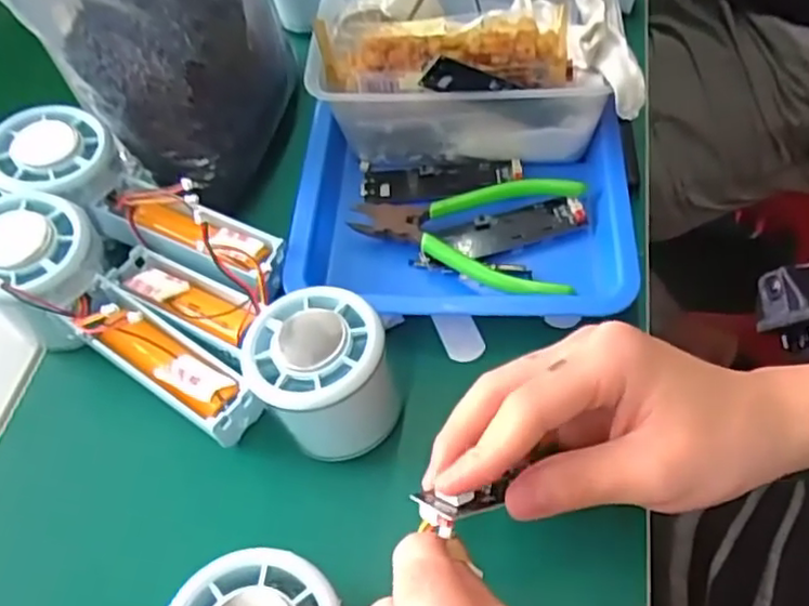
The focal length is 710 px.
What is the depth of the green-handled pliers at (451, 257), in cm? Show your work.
Opposite edges: (353, 227), (585, 186)
True size parallel to the image plane ≈ 12.6 cm
Size in pixels = sqrt((585 - 353)^2 + (227 - 186)^2) = 236 px
Distance = focal length * true size / size in pixels = 710 * 12.6 / 236 = 37.9 cm
